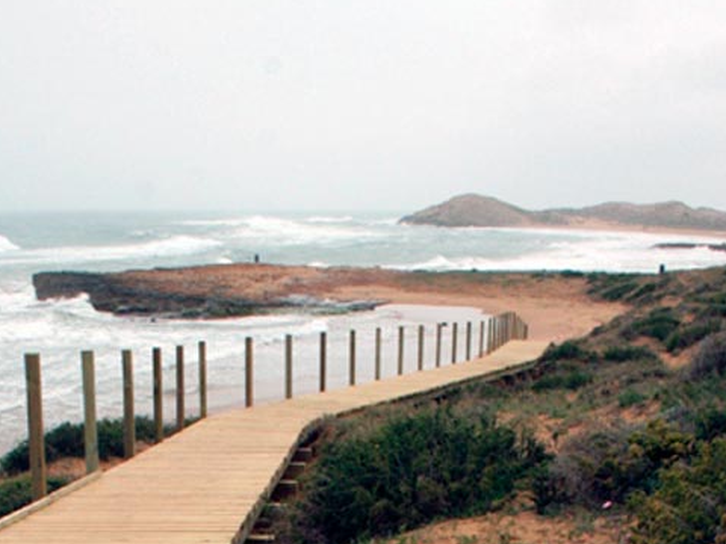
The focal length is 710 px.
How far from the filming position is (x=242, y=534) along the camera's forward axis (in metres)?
5.43

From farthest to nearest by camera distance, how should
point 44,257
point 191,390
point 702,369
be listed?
point 44,257 → point 191,390 → point 702,369

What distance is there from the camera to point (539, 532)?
5475mm

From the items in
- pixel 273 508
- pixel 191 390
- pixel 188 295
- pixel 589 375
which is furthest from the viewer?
pixel 188 295

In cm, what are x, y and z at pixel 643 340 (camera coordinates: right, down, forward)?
(621, 153, 1626)

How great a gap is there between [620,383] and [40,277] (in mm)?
36098

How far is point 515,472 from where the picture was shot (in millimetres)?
6542

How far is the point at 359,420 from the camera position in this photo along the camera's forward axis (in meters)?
8.90

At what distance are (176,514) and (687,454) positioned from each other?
13.8ft

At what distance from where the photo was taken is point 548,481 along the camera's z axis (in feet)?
20.6

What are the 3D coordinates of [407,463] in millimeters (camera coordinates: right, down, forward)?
(403, 1760, 6585)

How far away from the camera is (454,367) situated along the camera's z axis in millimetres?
13899

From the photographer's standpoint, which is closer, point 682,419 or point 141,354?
point 682,419

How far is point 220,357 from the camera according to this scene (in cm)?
2005

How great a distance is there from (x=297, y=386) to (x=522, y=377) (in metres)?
4.74

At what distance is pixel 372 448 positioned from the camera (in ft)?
22.1

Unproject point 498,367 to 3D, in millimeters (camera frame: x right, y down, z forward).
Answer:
(2576, 1842, 13833)

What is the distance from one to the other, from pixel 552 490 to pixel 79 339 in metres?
20.7

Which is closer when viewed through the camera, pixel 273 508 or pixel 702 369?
pixel 273 508

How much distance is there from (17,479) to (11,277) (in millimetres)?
41761

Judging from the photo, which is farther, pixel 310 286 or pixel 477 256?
pixel 477 256

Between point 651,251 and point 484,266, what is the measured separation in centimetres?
2313

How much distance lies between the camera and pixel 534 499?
6.11m
